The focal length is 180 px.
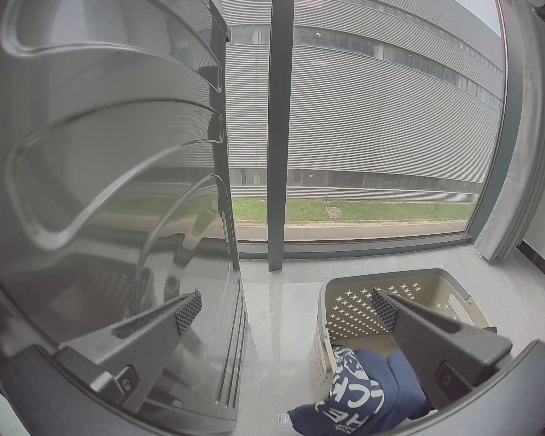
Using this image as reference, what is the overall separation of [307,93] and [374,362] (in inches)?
33.16

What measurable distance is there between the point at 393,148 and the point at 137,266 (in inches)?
38.10

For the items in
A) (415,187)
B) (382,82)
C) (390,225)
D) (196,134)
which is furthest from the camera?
(390,225)

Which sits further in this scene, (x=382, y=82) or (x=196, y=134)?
(x=382, y=82)

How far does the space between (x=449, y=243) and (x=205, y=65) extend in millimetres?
1555

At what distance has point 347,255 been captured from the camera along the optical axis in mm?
930

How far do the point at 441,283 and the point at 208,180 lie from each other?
0.604 m

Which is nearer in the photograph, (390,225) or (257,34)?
(257,34)

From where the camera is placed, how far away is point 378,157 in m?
0.745

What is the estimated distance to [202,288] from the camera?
0.766 ft

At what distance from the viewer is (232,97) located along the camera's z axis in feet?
1.977

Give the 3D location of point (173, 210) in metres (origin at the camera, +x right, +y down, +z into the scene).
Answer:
(-0.095, -0.005, 0.164)

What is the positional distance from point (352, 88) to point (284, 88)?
0.336 meters

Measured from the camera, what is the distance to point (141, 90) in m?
0.096

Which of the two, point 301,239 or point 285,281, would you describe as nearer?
point 285,281

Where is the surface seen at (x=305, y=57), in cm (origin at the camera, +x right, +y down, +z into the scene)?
(11.8, -61.3, 54.3)

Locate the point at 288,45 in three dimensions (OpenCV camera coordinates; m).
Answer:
(0.041, -0.517, 0.410)

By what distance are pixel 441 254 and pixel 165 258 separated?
1.386m

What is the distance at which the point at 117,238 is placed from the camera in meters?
0.095

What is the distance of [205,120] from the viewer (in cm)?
21.8

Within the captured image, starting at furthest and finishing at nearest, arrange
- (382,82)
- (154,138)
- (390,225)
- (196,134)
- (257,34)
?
(390,225), (382,82), (257,34), (196,134), (154,138)

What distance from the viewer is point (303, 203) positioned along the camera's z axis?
87.4 centimetres

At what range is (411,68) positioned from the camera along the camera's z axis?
516 millimetres
